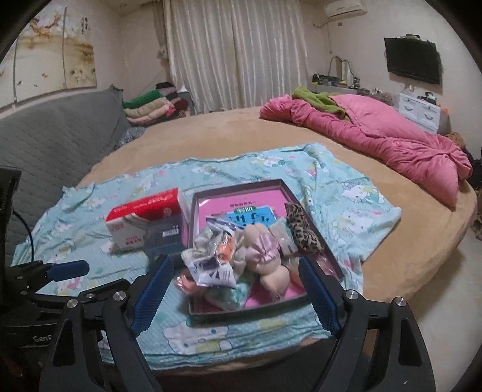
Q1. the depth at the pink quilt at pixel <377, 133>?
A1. 22.1 in

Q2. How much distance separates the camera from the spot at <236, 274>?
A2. 9.2 in

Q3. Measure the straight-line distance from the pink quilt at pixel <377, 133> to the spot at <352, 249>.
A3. 23.5 in

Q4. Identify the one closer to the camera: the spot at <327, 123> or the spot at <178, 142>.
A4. the spot at <327, 123>

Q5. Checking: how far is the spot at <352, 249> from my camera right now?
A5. 11.0 in

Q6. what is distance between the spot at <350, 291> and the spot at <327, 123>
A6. 36.3 in

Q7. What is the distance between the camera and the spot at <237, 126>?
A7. 42.8 in

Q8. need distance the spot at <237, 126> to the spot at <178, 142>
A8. 14.9 in

